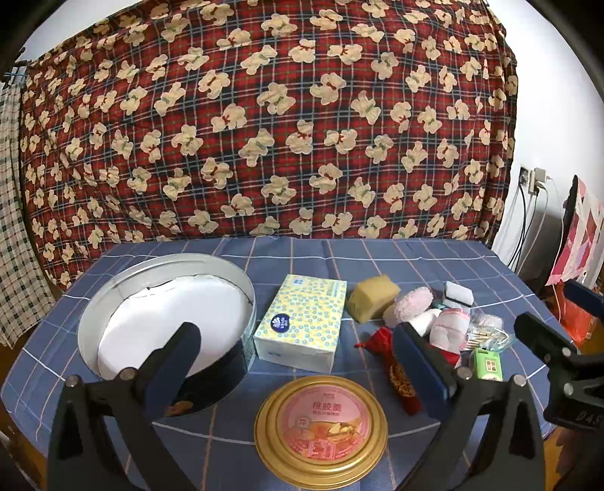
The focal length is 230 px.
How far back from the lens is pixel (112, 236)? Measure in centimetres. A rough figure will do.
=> Around 56 cm.
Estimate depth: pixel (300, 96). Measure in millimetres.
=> Around 390 mm.
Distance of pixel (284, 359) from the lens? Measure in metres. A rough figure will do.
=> Around 0.26 m.
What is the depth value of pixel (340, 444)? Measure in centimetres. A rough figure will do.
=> Around 14 cm.
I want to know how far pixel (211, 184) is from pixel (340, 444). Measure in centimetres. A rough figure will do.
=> Around 52 cm.
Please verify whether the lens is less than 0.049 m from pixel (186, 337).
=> No.
